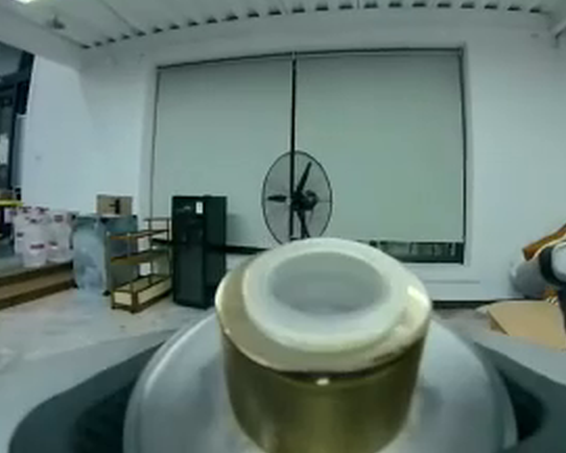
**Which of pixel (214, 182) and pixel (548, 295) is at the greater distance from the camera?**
pixel (214, 182)

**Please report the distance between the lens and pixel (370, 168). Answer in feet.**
roughly 10.0ft

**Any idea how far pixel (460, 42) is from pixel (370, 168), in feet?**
roughly 5.2ft

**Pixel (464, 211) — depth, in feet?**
roughly 9.4ft

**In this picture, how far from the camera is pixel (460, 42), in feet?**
roughly 8.2ft

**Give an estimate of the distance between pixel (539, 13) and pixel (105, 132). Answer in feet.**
roughly 17.0ft

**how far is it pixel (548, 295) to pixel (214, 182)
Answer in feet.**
roughly 11.1ft

